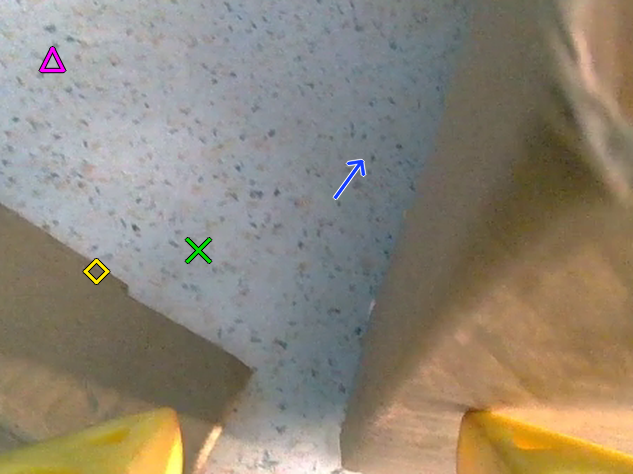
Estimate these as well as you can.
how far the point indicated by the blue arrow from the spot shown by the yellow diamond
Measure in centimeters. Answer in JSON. {"value_cm": 10.7}
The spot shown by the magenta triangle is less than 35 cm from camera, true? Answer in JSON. {"value": true}
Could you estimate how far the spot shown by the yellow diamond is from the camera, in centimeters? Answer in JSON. {"value_cm": 17.5}
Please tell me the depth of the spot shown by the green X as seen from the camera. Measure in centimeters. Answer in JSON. {"value_cm": 18.8}
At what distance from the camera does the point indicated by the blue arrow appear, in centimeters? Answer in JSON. {"value_cm": 21.8}
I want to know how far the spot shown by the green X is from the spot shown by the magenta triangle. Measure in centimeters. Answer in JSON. {"value_cm": 9.6}
